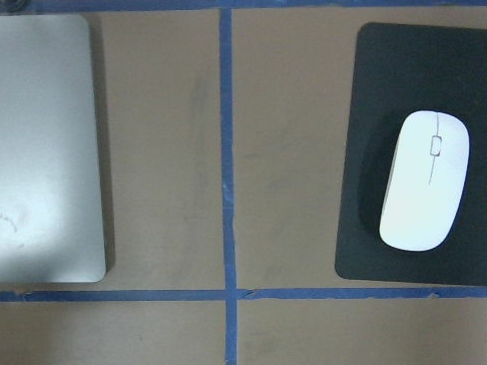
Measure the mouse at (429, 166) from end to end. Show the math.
Actual span: about 11.1 cm
Edges: (411, 249), (441, 112)
Apparent span = sqrt((441 - 411)^2 + (249 - 112)^2) = 140 px
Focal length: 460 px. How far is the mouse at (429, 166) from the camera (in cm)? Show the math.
Distance = focal length * actual span / apparent span = 460 * 11.1 / 140 = 36.5 cm
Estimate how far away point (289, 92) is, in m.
0.373
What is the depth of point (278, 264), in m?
0.402
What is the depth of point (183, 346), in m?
0.418
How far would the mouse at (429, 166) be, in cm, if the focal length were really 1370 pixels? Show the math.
Distance = focal length * actual span / apparent span = 1370 * 11.1 / 140 = 108.6 cm
